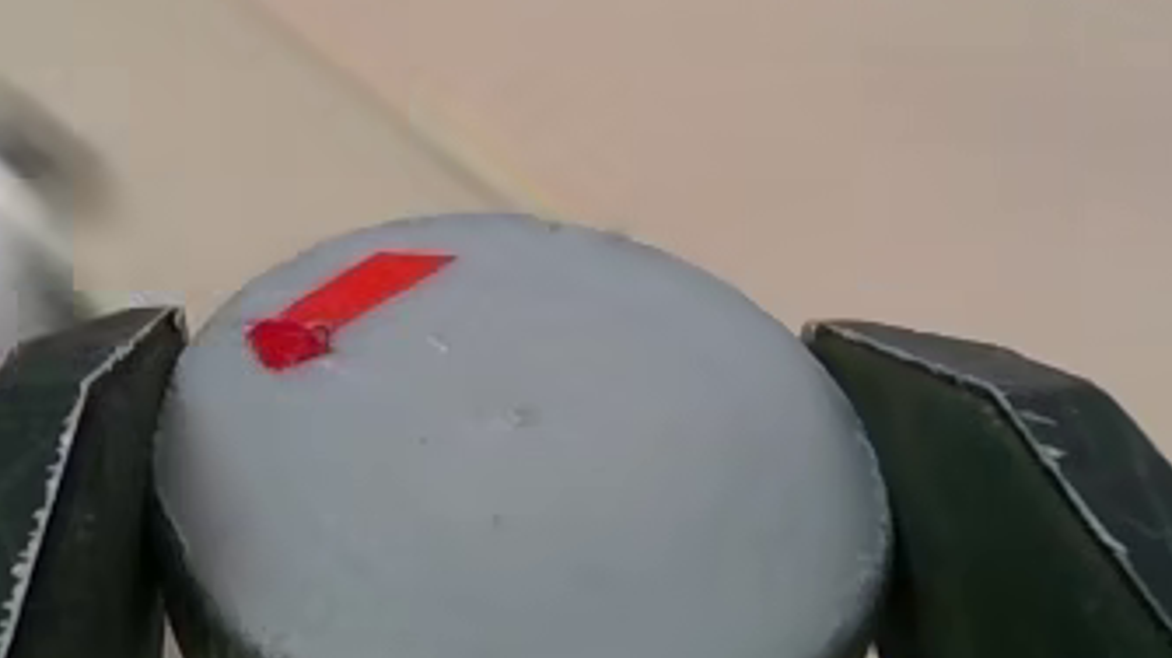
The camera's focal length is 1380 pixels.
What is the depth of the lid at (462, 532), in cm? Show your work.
Real size ≈ 4.5 cm
Opposite edges: (155, 532), (890, 532)
Apparent size = 890 − 155 = 735 px
Distance = focal length × real size / apparent size = 1380 × 4.5 / 735 = 8.4 cm
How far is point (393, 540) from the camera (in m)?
0.082
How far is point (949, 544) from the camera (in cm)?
7.9
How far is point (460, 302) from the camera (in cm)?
10.2
